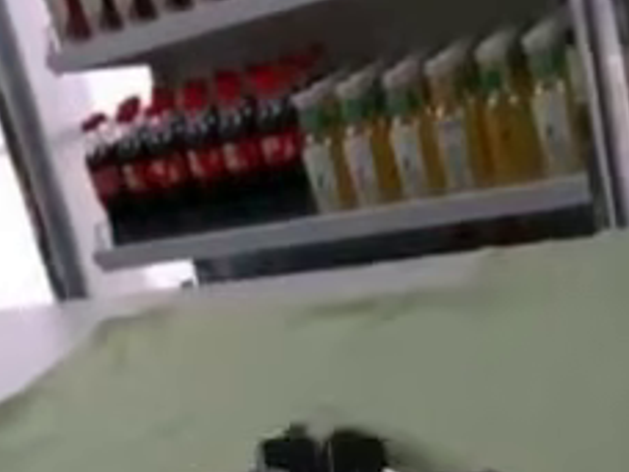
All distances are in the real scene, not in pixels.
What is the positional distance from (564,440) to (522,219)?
3.416 ft

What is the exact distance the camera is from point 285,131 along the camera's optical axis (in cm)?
142.2

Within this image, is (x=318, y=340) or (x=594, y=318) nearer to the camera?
(x=594, y=318)

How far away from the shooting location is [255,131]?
4.747ft

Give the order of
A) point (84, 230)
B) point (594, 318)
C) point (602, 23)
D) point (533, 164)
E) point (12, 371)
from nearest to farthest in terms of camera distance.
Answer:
point (594, 318)
point (12, 371)
point (602, 23)
point (533, 164)
point (84, 230)

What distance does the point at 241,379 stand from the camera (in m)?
0.631

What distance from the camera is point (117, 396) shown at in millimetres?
661

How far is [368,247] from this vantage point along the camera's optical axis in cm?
162.4

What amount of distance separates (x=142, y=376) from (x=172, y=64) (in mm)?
1254

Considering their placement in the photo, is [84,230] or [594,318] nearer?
[594,318]

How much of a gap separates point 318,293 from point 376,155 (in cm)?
60.7

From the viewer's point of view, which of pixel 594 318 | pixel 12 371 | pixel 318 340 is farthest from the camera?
pixel 12 371

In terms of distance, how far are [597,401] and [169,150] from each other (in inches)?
44.67

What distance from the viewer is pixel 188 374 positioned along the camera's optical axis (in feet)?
2.202

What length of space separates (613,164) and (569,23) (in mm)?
178

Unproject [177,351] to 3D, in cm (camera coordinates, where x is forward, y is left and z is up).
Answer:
(72.7, 11.0, -9.4)

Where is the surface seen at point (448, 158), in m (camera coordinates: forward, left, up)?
(1.313, -0.193, 0.111)

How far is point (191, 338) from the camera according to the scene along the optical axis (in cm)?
75.2

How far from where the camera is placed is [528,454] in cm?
44.4

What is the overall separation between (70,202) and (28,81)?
33.9 cm

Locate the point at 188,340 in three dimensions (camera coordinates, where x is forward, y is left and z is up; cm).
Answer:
(74.5, 10.4, -8.7)

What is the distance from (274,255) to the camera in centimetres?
169.7
